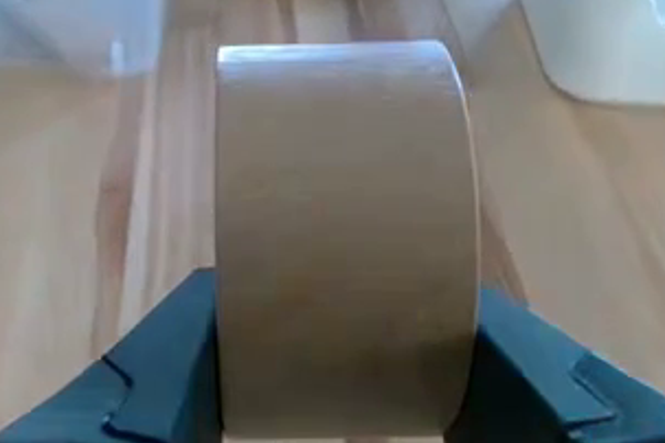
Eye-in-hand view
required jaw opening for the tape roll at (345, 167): 3.0 cm
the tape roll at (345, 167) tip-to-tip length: 5.1 cm
